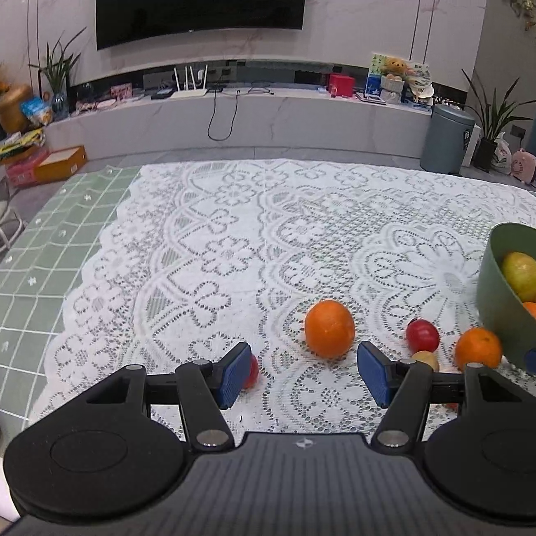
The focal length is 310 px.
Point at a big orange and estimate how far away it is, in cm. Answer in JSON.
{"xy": [329, 329], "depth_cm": 24.2}
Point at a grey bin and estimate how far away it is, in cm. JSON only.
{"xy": [447, 140], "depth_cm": 146.4}
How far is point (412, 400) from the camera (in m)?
0.077
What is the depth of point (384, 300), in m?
0.320
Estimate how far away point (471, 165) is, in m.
1.844
